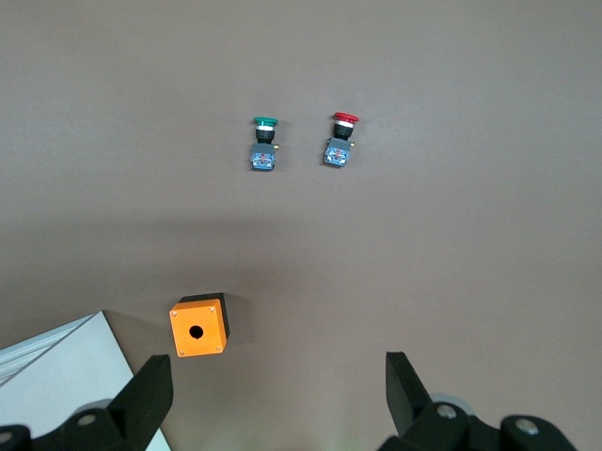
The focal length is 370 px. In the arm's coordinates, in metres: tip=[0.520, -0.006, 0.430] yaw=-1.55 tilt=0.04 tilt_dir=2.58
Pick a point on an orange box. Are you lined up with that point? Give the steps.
Orange box: pixel (199, 318)
Where the gripper would land: (300, 223)
Error right in the picture ~ -0.157 m
Error up in the picture ~ -0.141 m
Picture right, in the arm's axes = (cos(yaw), sin(yaw)) = (cos(-1.55), sin(-1.55)) = (0.021, -1.000)
Picture up, in the arm's axes = (-sin(yaw), cos(yaw)) = (1.000, 0.021)
Move = error right * picture right + error up * picture up = -0.157 * (0.021, -1.000) + (-0.141) * (1.000, 0.021) = (-0.144, 0.154) m
Goal = tip + move = (0.520, -0.006) + (-0.144, 0.154) = (0.376, 0.148) m
Distance to move = sqrt((-0.144)**2 + 0.154**2) = 0.211 m
Lined up (within 0.02 m)? 0.211 >= 0.02, so no
